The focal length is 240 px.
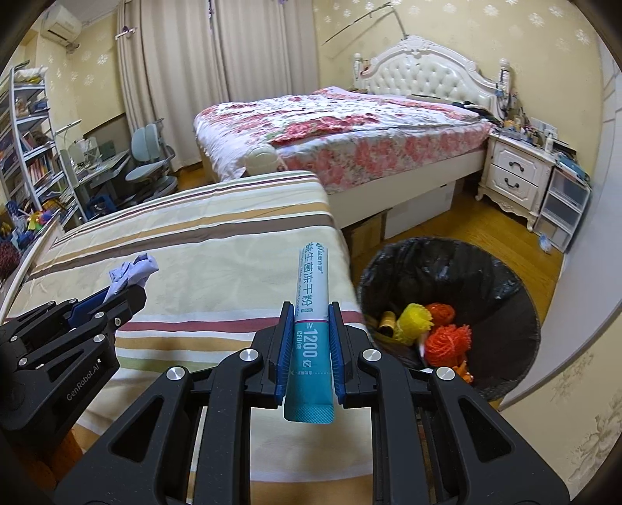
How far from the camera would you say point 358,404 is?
0.07m

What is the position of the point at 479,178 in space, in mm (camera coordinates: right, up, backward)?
(1336, 576, -1507)

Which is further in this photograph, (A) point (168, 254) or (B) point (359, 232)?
(B) point (359, 232)

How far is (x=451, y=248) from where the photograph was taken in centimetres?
34.9

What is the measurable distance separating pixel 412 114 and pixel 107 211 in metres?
2.27

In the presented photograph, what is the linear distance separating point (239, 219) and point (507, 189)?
176.7 centimetres

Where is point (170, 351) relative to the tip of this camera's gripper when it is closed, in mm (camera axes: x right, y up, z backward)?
(-119, -48, -33)

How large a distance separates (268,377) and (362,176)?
2.837 ft

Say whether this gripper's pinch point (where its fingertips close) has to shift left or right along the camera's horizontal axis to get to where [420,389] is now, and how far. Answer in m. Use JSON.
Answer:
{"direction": "right", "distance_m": 0.035}

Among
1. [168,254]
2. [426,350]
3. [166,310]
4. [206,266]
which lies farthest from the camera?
[426,350]

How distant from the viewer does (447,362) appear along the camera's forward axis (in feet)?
0.89

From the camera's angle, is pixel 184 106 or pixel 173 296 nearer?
pixel 173 296

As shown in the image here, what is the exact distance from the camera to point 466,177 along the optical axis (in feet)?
5.18

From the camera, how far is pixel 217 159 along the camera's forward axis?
700 mm

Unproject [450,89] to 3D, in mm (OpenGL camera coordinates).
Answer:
(1228, 1433, -1499)

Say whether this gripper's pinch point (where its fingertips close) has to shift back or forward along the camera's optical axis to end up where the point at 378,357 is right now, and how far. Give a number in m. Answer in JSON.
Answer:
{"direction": "back", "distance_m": 0.054}

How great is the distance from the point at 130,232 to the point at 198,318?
0.27 meters

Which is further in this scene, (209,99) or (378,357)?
(209,99)

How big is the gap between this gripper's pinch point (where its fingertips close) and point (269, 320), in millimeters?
71

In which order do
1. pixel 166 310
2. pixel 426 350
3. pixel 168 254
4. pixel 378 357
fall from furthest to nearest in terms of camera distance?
1. pixel 426 350
2. pixel 168 254
3. pixel 166 310
4. pixel 378 357

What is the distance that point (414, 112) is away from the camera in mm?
1085

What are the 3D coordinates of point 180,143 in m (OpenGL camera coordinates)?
(-1.541, 1.255, -2.313)

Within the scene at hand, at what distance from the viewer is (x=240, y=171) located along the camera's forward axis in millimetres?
639

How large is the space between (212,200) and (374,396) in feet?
1.24

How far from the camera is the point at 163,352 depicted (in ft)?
0.53

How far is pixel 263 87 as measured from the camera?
2.42 metres

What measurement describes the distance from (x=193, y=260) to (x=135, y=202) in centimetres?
243.1
